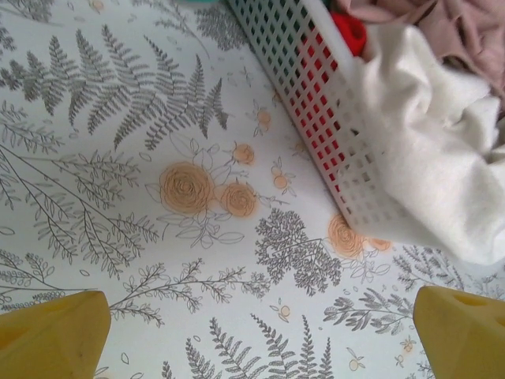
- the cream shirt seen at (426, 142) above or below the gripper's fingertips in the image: above
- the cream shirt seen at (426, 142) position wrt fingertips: 0.08 m to the right, 0.03 m up and 0.07 m forward
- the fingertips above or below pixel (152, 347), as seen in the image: above
